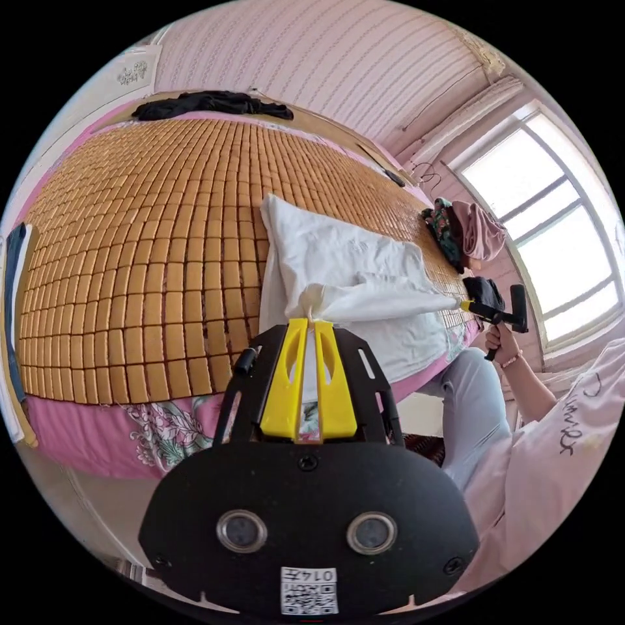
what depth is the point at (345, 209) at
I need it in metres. 0.458 m.
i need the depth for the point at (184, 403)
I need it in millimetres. 165 mm.
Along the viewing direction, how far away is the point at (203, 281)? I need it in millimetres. 220 mm.
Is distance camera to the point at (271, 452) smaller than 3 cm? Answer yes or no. No.
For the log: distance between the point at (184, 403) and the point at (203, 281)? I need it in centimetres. 15.7 cm.
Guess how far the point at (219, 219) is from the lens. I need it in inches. 10.2 in.
